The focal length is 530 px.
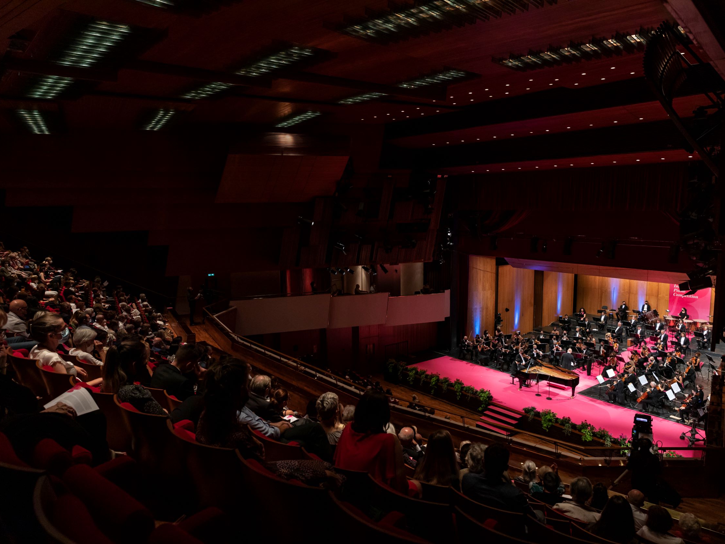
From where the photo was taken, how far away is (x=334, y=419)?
10.9ft

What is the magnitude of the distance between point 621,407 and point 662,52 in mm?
10797

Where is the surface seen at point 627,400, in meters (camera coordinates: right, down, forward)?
(5.95, 2.87, 11.93)

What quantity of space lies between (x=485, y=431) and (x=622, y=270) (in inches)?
330

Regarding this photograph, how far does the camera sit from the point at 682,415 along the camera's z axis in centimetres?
1019

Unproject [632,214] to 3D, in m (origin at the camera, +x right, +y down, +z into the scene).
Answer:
(6.39, -1.35, 12.60)

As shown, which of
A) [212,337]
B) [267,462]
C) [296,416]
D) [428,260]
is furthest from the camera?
[428,260]

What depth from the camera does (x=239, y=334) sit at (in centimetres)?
1358

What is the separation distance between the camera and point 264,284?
16311 millimetres

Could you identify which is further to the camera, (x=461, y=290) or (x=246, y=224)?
(x=461, y=290)

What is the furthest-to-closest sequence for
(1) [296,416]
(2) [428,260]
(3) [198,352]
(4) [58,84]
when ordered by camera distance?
(2) [428,260] → (4) [58,84] → (1) [296,416] → (3) [198,352]

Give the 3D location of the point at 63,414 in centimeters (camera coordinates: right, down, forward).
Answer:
(-107, 51, 191)

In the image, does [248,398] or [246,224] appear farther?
[246,224]

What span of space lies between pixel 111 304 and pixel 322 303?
648cm

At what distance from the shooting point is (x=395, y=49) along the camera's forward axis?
16.9 feet

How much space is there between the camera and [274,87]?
728cm

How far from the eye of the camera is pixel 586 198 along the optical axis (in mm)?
12275

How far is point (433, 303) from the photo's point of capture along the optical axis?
1677cm

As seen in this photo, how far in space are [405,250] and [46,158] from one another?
9039 millimetres

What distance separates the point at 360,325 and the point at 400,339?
2.00 m

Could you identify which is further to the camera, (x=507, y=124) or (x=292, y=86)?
(x=507, y=124)

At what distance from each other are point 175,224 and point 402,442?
9191mm

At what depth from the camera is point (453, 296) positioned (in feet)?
56.3
